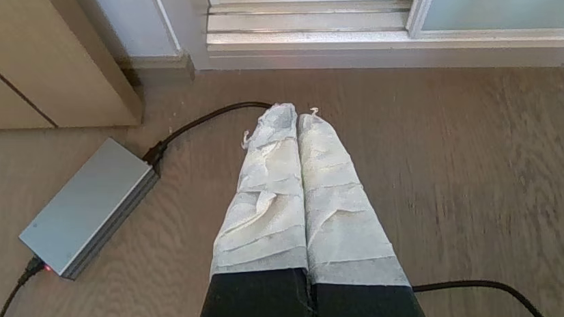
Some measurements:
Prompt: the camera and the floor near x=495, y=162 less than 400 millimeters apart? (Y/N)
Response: N

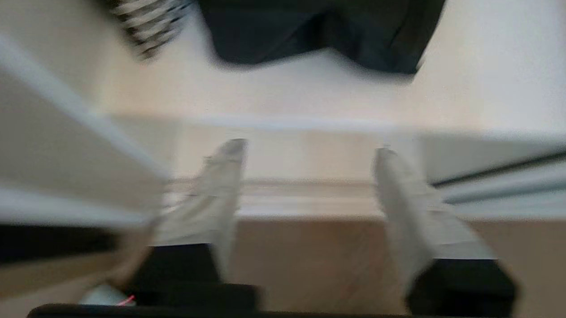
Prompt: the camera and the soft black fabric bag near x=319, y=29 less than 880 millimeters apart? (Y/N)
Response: Y

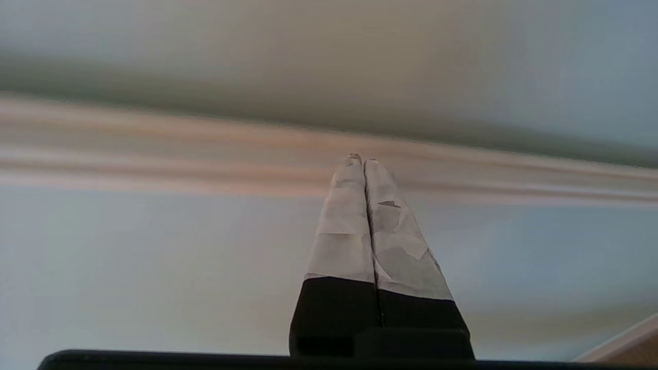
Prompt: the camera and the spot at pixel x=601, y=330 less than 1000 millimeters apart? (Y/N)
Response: Y

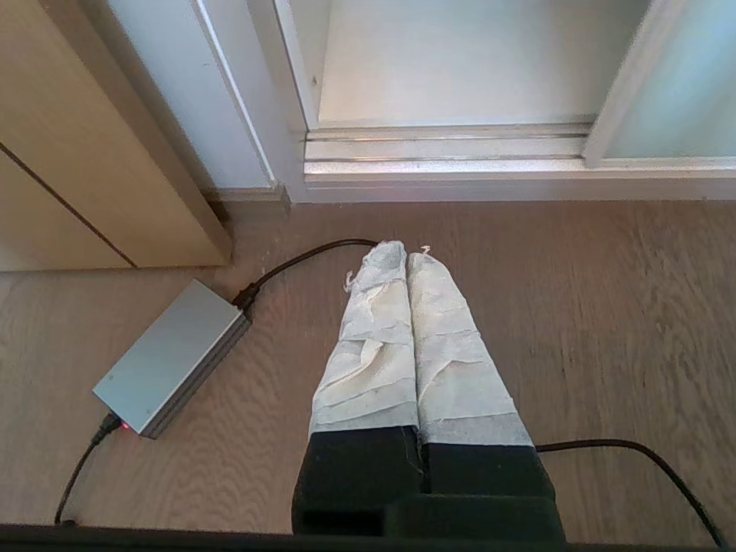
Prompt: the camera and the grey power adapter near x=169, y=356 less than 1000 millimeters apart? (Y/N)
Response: Y

